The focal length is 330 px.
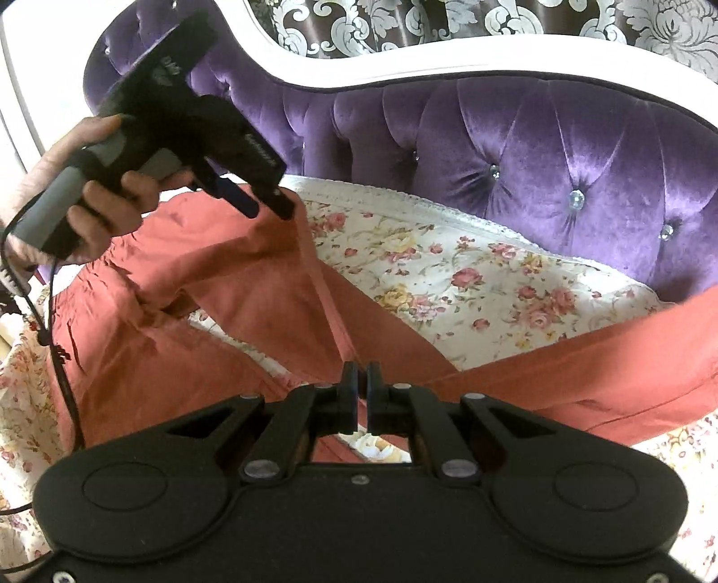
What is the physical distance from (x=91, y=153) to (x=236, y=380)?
0.612 ft

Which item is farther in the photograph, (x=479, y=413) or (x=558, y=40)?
(x=558, y=40)

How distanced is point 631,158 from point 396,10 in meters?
0.309

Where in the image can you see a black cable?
(65,385)

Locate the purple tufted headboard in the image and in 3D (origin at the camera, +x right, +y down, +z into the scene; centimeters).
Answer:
(561,148), at (17.8, -13.1, 24.1)

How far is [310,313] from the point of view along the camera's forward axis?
278 millimetres

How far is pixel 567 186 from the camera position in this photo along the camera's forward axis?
25.6 centimetres

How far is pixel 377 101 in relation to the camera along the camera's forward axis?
1.163 ft

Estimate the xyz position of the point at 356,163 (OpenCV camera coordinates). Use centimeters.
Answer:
(-0.8, -17.6, 42.5)

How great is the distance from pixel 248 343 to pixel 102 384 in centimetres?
17.0

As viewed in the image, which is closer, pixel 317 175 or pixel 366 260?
pixel 366 260

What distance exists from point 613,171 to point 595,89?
7.8cm

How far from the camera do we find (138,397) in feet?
0.766

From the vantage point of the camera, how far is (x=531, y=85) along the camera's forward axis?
0.779 ft

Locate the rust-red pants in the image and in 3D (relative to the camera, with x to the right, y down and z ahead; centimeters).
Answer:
[251, 292], at (-10.5, -0.3, 30.8)

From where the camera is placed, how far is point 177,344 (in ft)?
0.858

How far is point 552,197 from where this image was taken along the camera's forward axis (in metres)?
0.272

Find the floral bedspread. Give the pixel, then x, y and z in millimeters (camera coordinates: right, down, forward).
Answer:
(471, 278), at (95, -14, 281)

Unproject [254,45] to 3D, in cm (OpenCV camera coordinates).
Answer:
(-18.5, -42.8, 43.4)

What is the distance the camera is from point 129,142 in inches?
5.62
